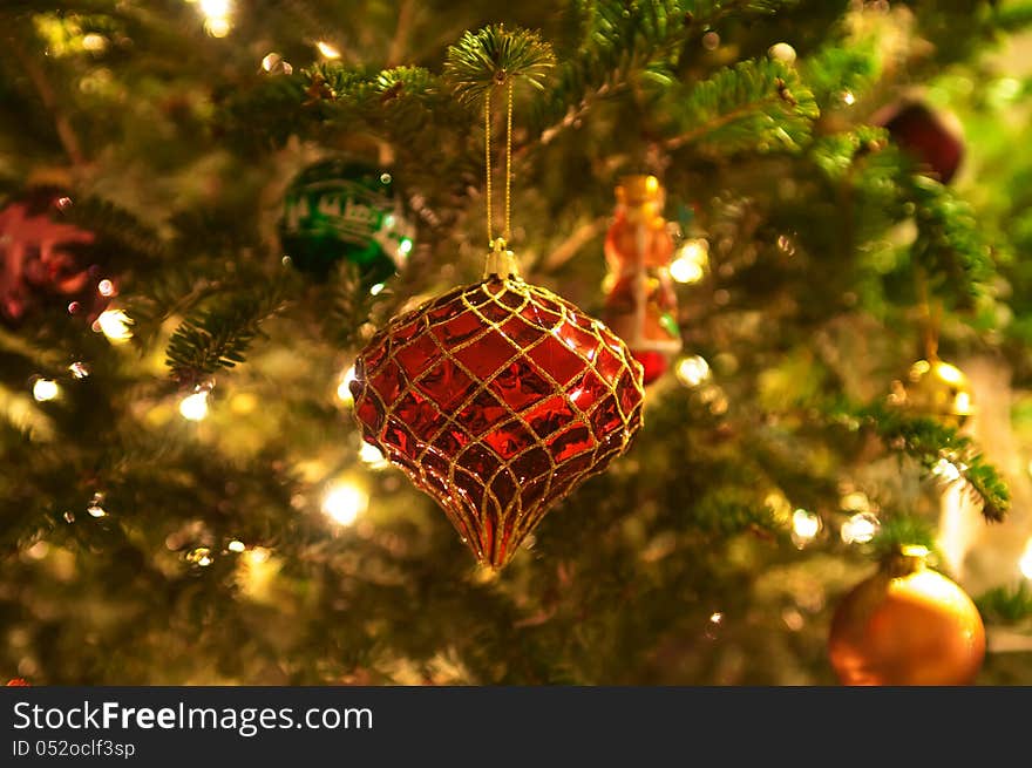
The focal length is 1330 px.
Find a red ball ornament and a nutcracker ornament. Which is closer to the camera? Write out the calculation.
Red ball ornament: at (498, 403), depth ≈ 45.2 cm
Nutcracker ornament: at (642, 276), depth ≈ 58.0 cm
Compare the depths: 45.2 < 58.0
Closer to the camera: red ball ornament
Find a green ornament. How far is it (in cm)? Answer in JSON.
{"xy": [345, 221], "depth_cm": 54.8}
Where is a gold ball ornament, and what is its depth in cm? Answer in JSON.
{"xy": [907, 629], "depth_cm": 53.3}
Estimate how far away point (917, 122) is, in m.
0.654
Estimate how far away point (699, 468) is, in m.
0.630
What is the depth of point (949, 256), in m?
0.556
